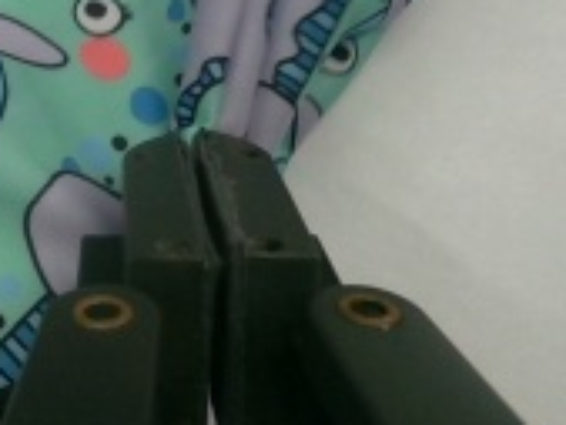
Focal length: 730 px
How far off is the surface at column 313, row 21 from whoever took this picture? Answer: ~0.121 m.
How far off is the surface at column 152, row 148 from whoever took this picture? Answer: ~0.096 m.
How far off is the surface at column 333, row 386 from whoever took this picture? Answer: ~0.067 m.
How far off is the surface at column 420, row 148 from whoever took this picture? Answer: ~0.149 m.
